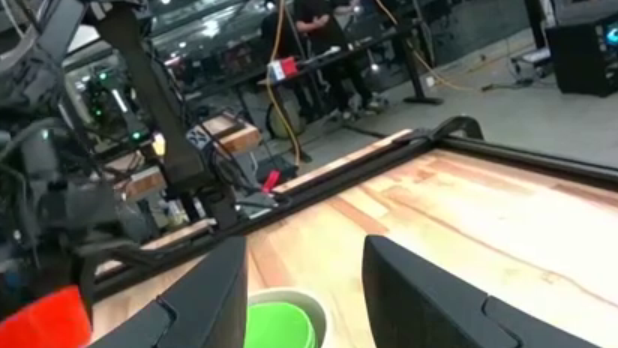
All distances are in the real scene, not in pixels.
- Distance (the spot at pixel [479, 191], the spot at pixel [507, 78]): 12.9 feet
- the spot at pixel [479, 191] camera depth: 2.0 feet
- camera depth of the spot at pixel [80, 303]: 1.4 feet
